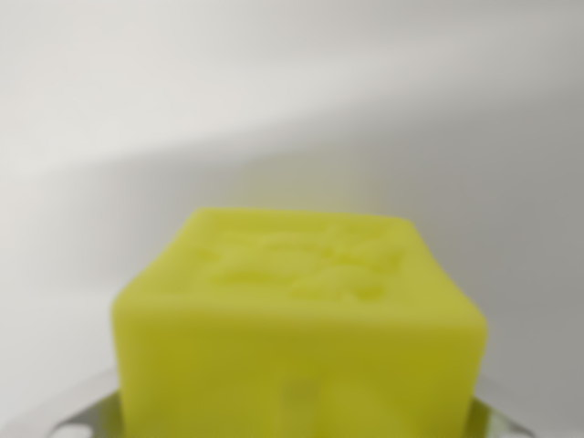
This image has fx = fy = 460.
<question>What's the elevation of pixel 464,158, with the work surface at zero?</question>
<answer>It's 0.0 cm up.</answer>
